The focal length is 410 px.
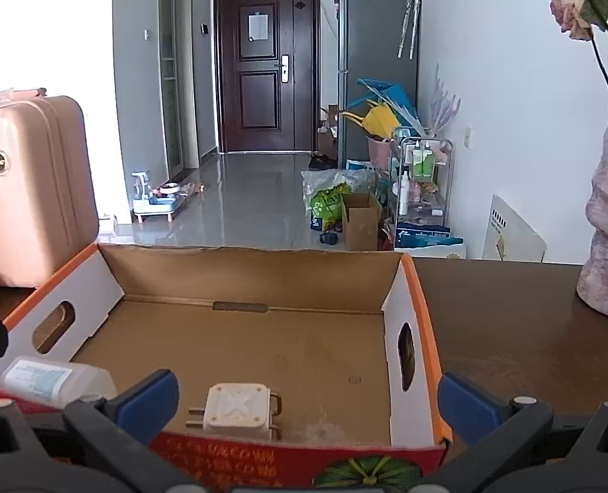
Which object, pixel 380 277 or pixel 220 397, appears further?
pixel 380 277

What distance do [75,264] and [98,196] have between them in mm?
2652

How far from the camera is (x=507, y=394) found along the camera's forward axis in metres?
0.300

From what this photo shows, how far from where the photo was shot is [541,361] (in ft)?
1.092

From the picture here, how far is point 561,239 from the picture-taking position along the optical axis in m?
0.899

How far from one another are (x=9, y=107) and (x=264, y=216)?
2.549m

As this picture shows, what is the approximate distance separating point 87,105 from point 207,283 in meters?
2.606

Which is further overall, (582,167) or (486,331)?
(582,167)

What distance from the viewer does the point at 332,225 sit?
250.3 centimetres

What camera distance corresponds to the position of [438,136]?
2.135 meters

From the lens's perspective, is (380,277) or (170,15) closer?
(380,277)

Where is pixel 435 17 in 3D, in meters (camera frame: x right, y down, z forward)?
(0.763, -1.374, 2.096)

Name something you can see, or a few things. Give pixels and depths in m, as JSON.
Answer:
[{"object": "white label", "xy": [48, 379], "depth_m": 0.221}, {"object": "open cardboard box", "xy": [253, 271], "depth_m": 0.406}, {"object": "cream-white plug adapter", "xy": [235, 411], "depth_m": 0.249}]

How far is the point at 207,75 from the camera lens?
416.5 centimetres

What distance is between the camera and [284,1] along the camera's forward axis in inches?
156.34

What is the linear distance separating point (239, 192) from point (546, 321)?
10.485 feet

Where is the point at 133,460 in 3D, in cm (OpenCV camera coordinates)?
(-3.0, 3.7, 6.1)

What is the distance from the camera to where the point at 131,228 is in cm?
276.4
